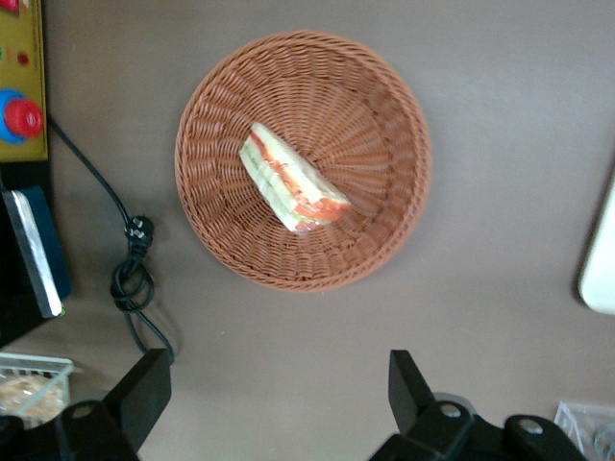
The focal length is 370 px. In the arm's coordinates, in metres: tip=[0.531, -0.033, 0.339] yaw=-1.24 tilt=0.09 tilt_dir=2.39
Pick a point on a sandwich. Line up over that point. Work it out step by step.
Sandwich: at (291, 178)
Going straight down, the gripper lands at: (319, 222)
Error right in the picture ≈ -0.023 m
Error up in the picture ≈ 0.064 m
Picture right, in the arm's axes = (cos(yaw), sin(yaw)) = (cos(-1.24), sin(-1.24)) = (0.325, -0.946)
Picture up, in the arm's axes = (-sin(yaw), cos(yaw)) = (0.946, 0.325)
Move = error right × picture right + error up × picture up = -0.023 × (0.325, -0.946) + 0.064 × (0.946, 0.325) = (0.053, 0.043) m
Target = tip + move = (0.531, -0.033) + (0.053, 0.043) = (0.584, 0.010) m
Length of the move = √(0.053² + 0.043²) = 0.068 m
Already lined up (within 0.02 m)? 0.068 ≥ 0.02, so no
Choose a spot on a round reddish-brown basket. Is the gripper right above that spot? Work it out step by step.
Round reddish-brown basket: at (364, 144)
Going straight down, the gripper lands at: (319, 222)
Error right in the picture ≈ 0.056 m
Error up in the picture ≈ 0.099 m
Picture right, in the arm's axes = (cos(yaw), sin(yaw)) = (cos(-1.24), sin(-1.24)) = (0.325, -0.946)
Picture up, in the arm's axes = (-sin(yaw), cos(yaw)) = (0.946, 0.325)
Move = error right × picture right + error up × picture up = 0.056 × (0.325, -0.946) + 0.099 × (0.946, 0.325) = (0.112, -0.021) m
Target = tip + move = (0.531, -0.033) + (0.112, -0.021) = (0.643, -0.054) m
Length of the move = √(0.112² + (-0.021)²) = 0.114 m
Lined up (within 0.02 m)? 0.114 ≥ 0.02, so no
